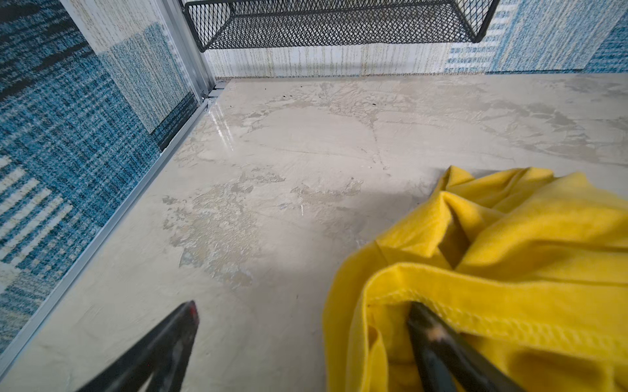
The image puts the table @ (271, 170) at a depth of 257 millimetres.
The actual distance between the surface at (196, 376) and the table @ (271, 170) is close to 180 millimetres.
Seen from the camera, the surface at (407, 334) lies at a depth of 93 millimetres.
Between the surface at (407, 334) and the surface at (533, 153), the distance is 260 millimetres.
The surface at (314, 152) lies at a distance from the surface at (525, 22) of about 359 millimetres.
The surface at (540, 87) sits deeper in the scene than the surface at (196, 376), by 161 millimetres.
Going straight from the surface at (540, 87) to the surface at (257, 59) covers 435 millimetres.
